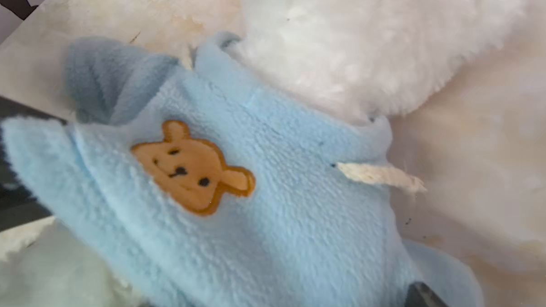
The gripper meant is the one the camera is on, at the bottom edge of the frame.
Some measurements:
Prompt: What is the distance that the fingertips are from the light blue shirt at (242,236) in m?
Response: 0.025

